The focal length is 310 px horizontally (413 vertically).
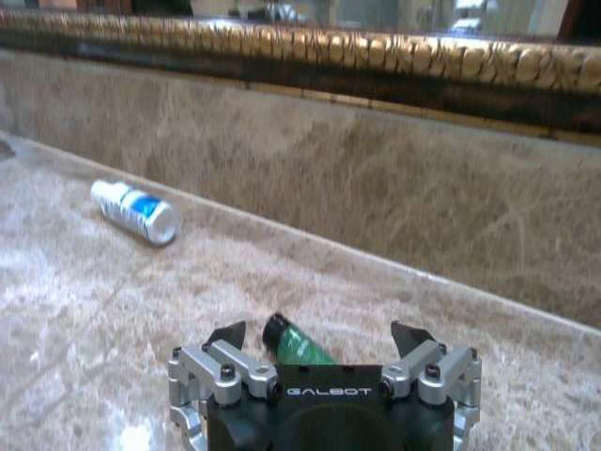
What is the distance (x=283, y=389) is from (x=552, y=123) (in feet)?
0.890

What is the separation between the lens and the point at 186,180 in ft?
1.475

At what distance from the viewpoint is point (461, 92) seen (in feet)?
0.873

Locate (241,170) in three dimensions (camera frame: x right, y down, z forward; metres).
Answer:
(-0.081, -0.061, 0.400)

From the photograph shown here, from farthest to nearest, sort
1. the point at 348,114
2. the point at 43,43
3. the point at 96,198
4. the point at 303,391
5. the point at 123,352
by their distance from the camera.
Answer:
the point at 43,43
the point at 96,198
the point at 348,114
the point at 123,352
the point at 303,391

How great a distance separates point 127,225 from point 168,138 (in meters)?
0.121

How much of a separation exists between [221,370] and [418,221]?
253mm

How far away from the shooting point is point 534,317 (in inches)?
11.61

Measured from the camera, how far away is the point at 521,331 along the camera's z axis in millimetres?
282

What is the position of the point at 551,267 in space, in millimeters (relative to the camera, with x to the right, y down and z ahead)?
(232, 24, 285)

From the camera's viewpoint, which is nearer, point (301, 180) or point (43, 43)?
point (301, 180)

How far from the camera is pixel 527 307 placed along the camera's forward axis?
30.3cm

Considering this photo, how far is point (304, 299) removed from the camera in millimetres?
306

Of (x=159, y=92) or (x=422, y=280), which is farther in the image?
(x=159, y=92)

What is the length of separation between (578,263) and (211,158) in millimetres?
411

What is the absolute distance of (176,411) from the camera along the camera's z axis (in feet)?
0.518

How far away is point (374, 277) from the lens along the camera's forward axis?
0.332 m
